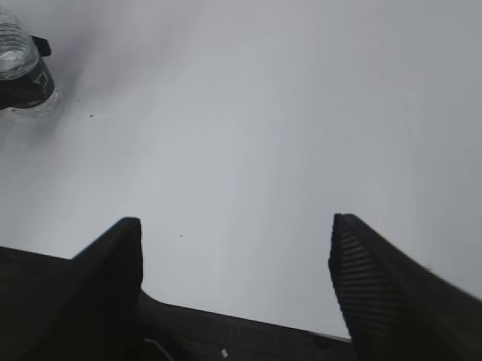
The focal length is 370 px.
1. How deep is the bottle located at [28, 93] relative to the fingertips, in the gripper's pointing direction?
About 28.2 centimeters, forward only.
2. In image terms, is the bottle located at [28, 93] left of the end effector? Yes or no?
Yes.
